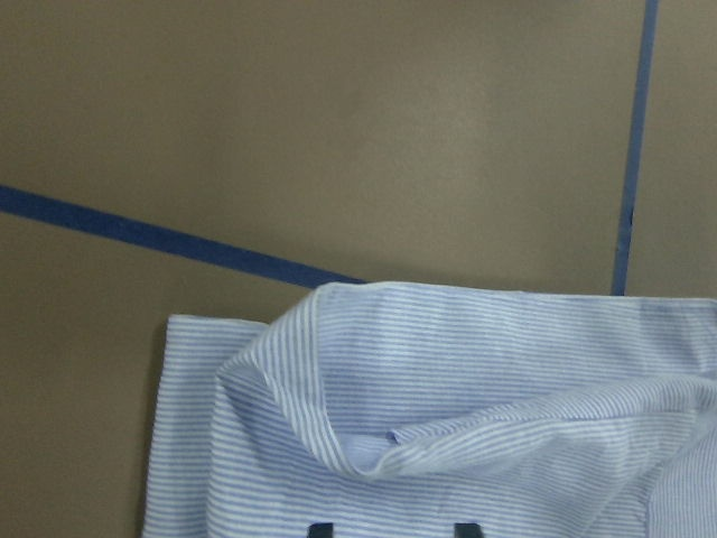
From where the picture was taken, the shirt seen at (448, 416) is about 23 cm away.
The surface at (17, 253) appears at a camera distance of 19 cm.
Of the surface at (322, 163) and the surface at (78, 197), the camera is closer to the surface at (78, 197).
Measured from the camera, the surface at (253, 323) is 21 cm away.
In this image, the depth of the surface at (425, 260) is roughly 25 cm.
